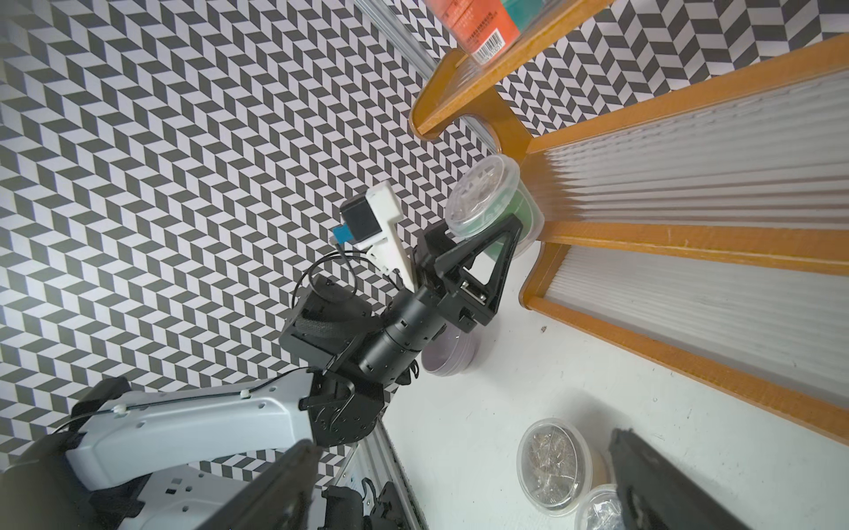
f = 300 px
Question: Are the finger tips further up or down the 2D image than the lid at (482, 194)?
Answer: The finger tips are further down in the 2D image.

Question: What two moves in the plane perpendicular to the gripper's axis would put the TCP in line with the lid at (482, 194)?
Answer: Move 3.0cm to the right and 3.2cm up.

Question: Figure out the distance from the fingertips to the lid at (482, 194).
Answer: Something like 21.2cm.

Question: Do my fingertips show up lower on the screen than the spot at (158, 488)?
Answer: No.

